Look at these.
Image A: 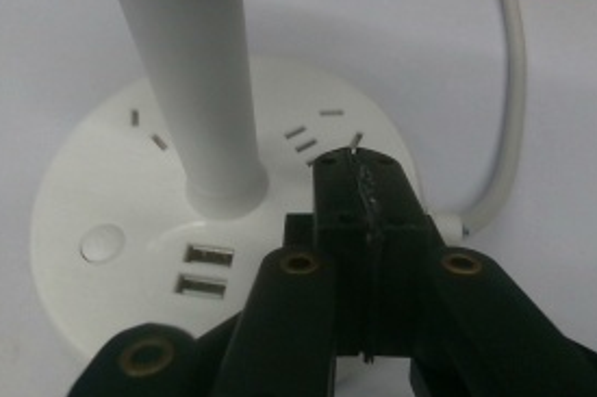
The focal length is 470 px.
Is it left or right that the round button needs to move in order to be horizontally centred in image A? right
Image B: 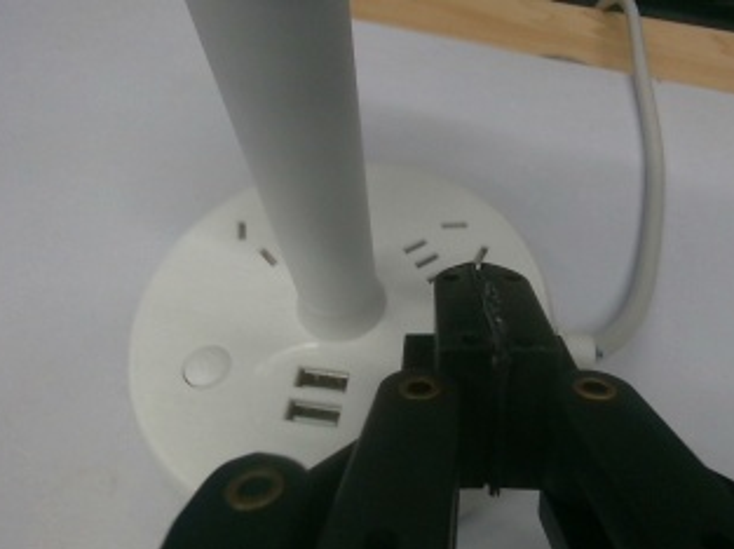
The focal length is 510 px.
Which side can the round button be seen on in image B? left
